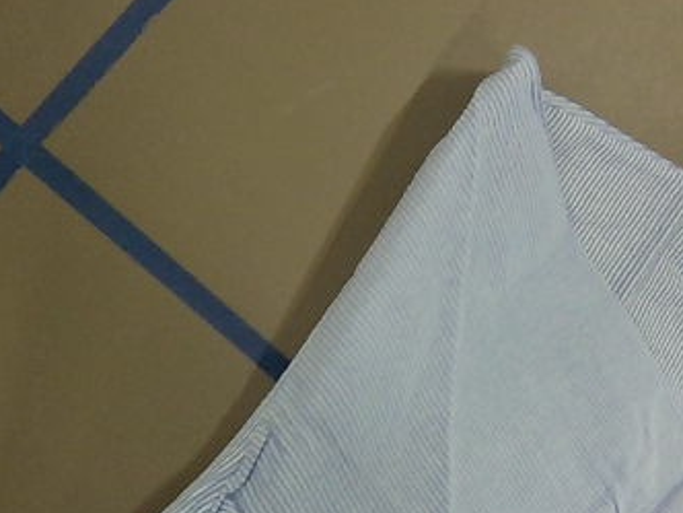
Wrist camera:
Need depth of point (313, 406) from the camera. (in cm) Just the number. 37.6
Can you measure point (140, 470) to point (338, 143)? (in cm) Just the number. 15.3
Judging from the image, how far is point (313, 406) from point (180, 324)? (in cm) Just the number. 6.3
Which of these two is further from the camera: point (457, 161), point (180, 324)? point (457, 161)
